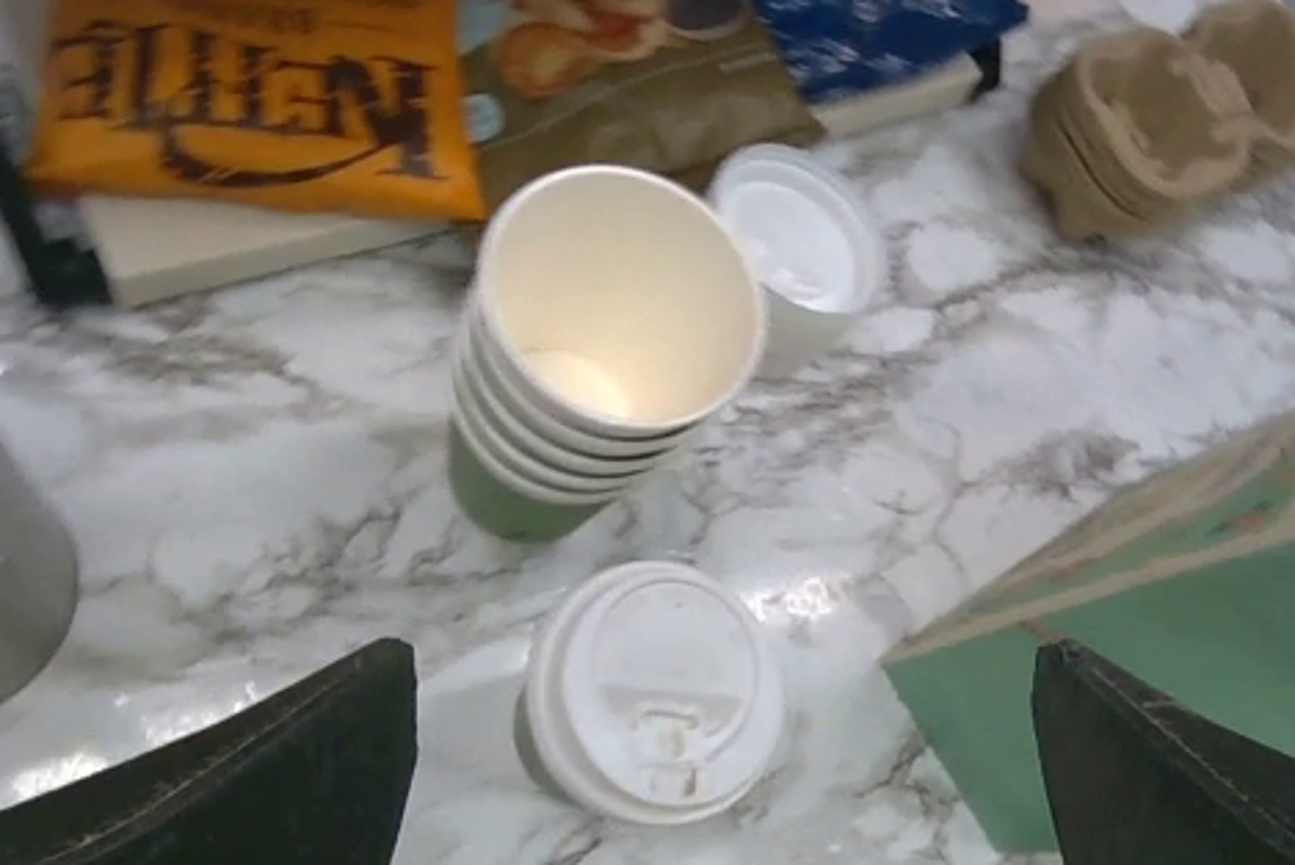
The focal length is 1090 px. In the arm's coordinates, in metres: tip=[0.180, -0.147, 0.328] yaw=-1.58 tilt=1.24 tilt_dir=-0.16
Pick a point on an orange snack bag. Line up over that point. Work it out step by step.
Orange snack bag: at (252, 37)
Where the gripper would land: (447, 820)
Gap right in the image ≈ -0.109 m
Gap up in the image ≈ 0.289 m
Image right, in the arm's axes = (cos(yaw), sin(yaw)) = (cos(-1.58), sin(-1.58)) = (-0.009, -1.000)
Image up, in the arm's axes = (-sin(yaw), cos(yaw)) = (1.000, -0.009)
Move = gap right × image right + gap up × image up = -0.109 × (-0.009, -1.000) + 0.289 × (1.000, -0.009) = (0.290, 0.106) m
Target = tip + move = (0.180, -0.147) + (0.290, 0.106) = (0.470, -0.041) m
Distance to move = √(0.290² + 0.106²) = 0.309 m
Lined up before moving (within 0.02 m)? 0.309 ≥ 0.02, so no
